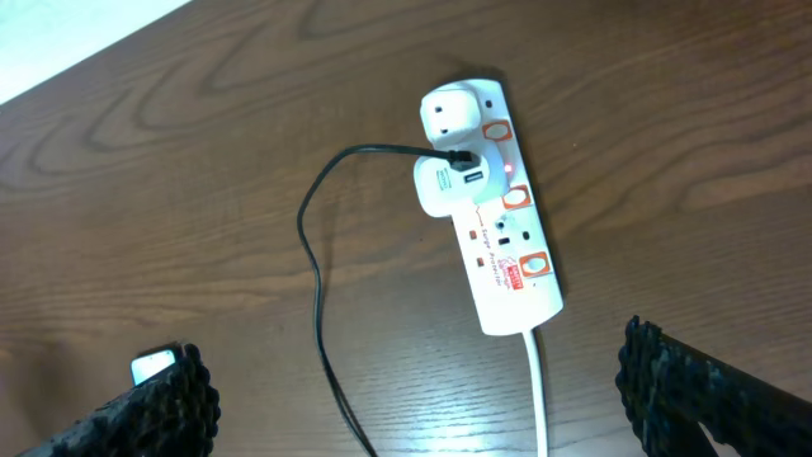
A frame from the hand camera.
is the gripper right of the white adapter at column 480, row 194
Reply YES or NO.

NO

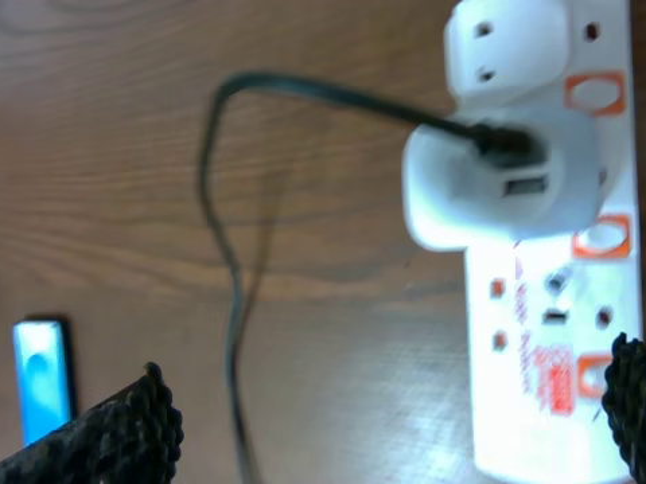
is the gripper right of the phone
Reply YES or NO.

YES

